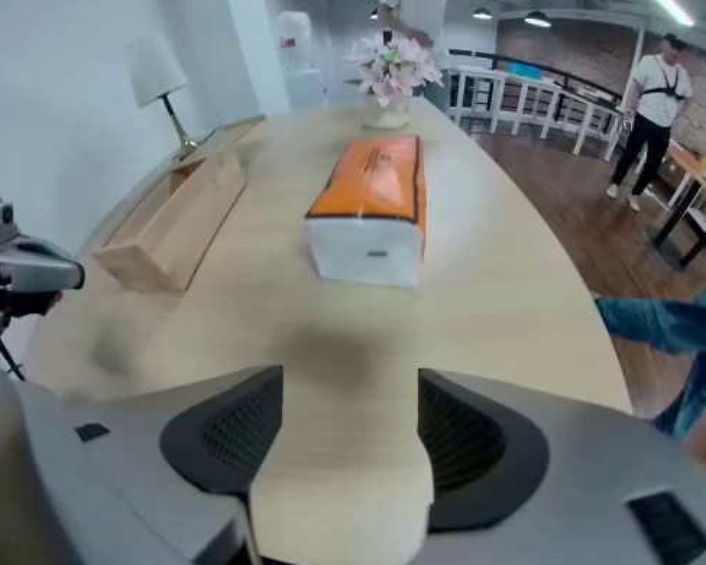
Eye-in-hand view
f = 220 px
Input: Tell me if point x=352, y=455 is nearer to the camera than 22 cm.
Output: yes
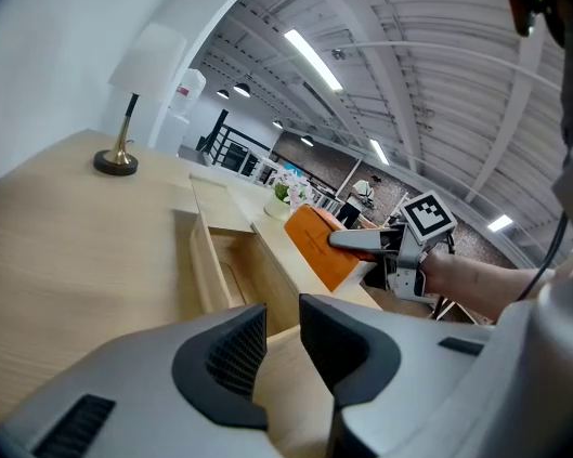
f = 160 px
Input: Tell me if point x=393, y=119 is nearer to the camera than 130 cm.
Output: no
